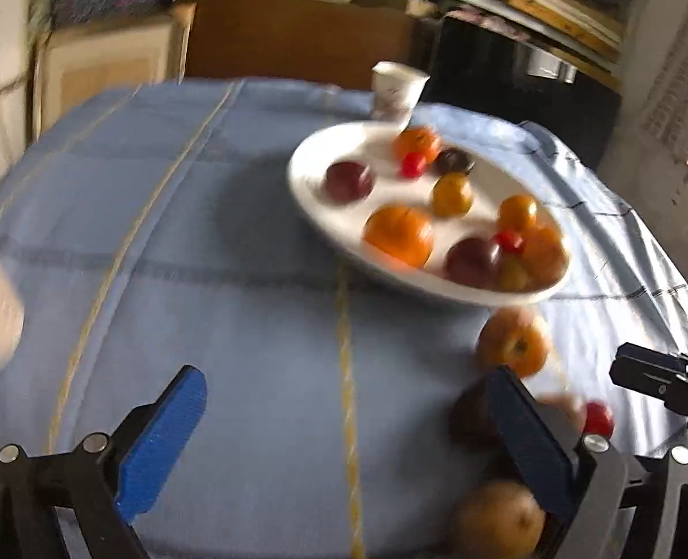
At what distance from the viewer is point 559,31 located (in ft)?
3.297

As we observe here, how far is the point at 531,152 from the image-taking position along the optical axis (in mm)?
532

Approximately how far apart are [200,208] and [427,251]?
17.9 cm

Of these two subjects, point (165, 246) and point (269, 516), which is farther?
point (165, 246)

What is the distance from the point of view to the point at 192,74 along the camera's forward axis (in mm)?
1018

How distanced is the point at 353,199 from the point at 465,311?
12.2 centimetres

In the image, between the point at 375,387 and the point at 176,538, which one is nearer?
the point at 176,538

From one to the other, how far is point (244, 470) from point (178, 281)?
0.127 meters

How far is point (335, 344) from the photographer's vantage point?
20.2cm

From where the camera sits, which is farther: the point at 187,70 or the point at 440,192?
the point at 187,70

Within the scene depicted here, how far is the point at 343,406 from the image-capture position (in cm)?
17.7

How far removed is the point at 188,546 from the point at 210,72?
4.325ft

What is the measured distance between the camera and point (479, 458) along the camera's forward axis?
16.5 cm

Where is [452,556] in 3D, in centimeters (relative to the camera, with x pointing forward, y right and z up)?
(12.5, 5.1, -13.3)

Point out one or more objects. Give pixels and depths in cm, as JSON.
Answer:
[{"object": "red tomato", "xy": [411, 165], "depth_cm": 33.1}, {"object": "paper cup", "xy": [397, 89], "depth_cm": 40.9}, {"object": "tan fruit", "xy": [512, 341], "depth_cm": 18.7}, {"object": "white plate", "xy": [303, 194], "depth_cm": 23.9}]

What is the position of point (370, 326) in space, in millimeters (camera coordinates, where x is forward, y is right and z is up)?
(216, 16, -29)

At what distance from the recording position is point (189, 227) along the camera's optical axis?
248mm

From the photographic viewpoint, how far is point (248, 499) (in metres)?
0.133
